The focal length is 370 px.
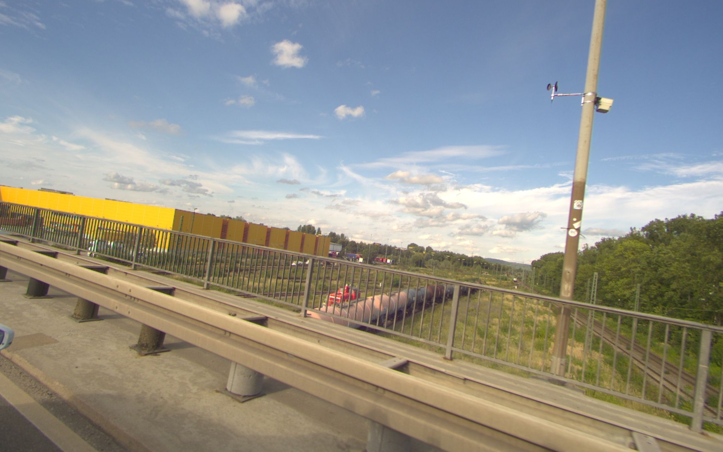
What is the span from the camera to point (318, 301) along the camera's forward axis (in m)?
64.1

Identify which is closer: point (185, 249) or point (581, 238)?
point (581, 238)

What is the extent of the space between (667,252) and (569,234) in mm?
98229

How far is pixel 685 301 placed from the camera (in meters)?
76.0

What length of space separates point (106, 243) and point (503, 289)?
9.31m

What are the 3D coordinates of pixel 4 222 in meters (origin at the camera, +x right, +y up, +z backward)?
(-11.27, 0.40, -11.68)

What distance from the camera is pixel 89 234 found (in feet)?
31.2

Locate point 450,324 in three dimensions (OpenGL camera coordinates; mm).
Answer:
(13854, -13485, -58697)

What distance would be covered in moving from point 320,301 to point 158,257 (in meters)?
57.2

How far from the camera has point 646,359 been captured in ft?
183

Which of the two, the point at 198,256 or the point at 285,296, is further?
the point at 285,296

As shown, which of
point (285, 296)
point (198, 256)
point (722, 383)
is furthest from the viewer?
point (285, 296)

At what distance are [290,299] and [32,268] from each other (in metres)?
59.9

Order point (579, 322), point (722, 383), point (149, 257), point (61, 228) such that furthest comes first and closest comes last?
point (722, 383), point (61, 228), point (149, 257), point (579, 322)

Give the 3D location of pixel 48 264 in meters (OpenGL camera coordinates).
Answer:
(-3.57, -0.31, -4.21)

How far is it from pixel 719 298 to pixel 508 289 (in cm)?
8097

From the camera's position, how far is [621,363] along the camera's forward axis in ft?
156

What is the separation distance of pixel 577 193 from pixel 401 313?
182ft

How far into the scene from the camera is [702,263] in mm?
63269

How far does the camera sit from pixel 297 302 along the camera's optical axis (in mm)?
58517

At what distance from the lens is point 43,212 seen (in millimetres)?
10757

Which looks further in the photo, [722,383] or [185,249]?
[722,383]

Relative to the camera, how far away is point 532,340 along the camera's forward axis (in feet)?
179
